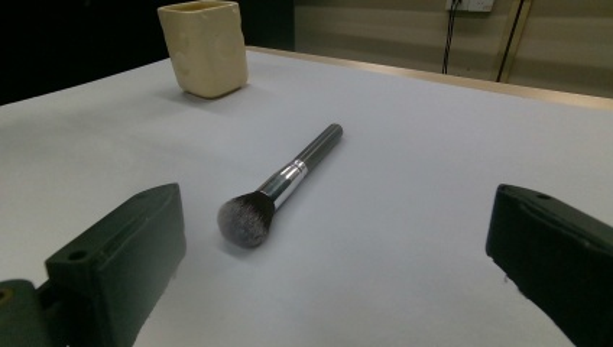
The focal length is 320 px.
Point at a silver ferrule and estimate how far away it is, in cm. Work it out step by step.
Position in the image: (282, 184)
Opposite edges: (276, 172), (292, 188)
Apparent size = sqrt((292 - 276)**2 + (188 - 172)**2) = 23 px
Actual size ~ 1.8 cm
Depth = focal length * actual size / apparent size = 320 * 1.8 / 23 = 25.0 cm
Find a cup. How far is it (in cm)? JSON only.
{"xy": [201, 23], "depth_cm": 36.6}
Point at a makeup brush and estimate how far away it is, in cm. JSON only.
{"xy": [246, 214], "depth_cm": 19.9}
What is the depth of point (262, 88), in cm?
44.5
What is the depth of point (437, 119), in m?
0.34
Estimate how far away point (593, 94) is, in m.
1.19
